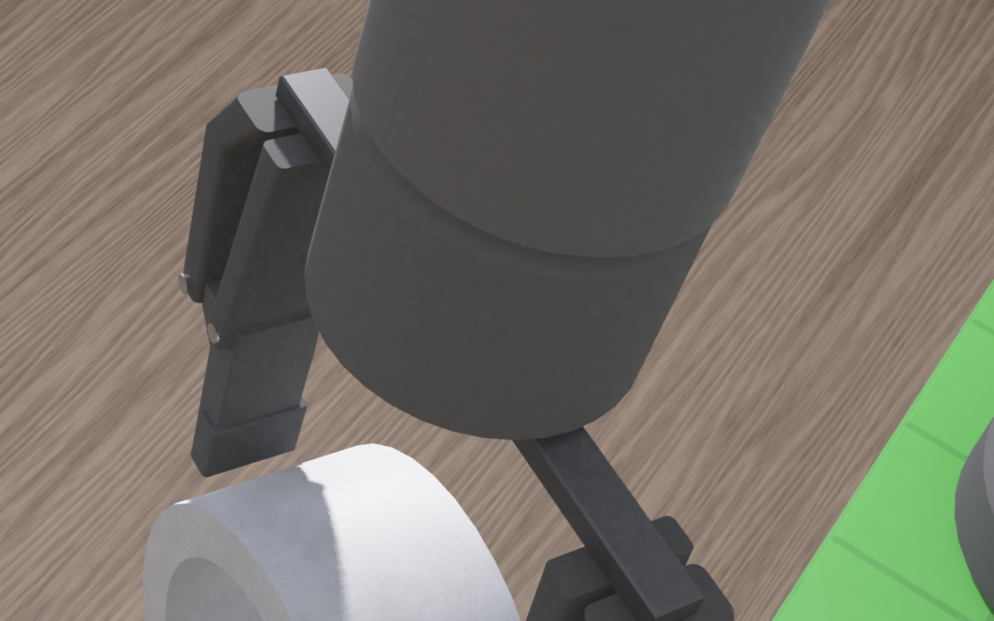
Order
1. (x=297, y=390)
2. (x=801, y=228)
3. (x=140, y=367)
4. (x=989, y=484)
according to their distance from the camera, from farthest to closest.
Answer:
1. (x=801, y=228)
2. (x=140, y=367)
3. (x=989, y=484)
4. (x=297, y=390)

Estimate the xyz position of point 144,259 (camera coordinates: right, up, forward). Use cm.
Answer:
(-29.7, 4.3, 152.3)

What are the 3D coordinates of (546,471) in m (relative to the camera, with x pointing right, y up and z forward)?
(0.008, -0.027, 0.307)

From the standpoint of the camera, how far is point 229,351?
0.393 meters

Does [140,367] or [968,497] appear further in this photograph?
[140,367]

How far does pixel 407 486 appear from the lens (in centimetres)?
39.9

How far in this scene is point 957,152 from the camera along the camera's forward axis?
173.7cm

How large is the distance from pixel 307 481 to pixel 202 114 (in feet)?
4.154

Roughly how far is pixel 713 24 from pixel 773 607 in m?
1.213

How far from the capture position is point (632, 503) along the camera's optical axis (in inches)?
12.00

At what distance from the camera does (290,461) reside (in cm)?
142.4

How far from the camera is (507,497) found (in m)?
1.433

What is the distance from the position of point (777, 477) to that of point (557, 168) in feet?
4.114

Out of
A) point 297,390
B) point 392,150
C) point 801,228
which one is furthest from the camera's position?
point 801,228

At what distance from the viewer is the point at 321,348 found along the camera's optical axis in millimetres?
1494

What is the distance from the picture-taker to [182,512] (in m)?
0.403

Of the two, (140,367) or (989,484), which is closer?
(989,484)

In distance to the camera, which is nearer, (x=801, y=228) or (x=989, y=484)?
(x=989, y=484)

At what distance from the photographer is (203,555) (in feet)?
1.308

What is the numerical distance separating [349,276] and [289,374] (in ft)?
0.391

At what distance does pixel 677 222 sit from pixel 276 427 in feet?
0.568

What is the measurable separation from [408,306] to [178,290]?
4.095 feet

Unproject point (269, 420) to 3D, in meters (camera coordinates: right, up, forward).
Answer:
(-0.052, -0.025, 0.416)
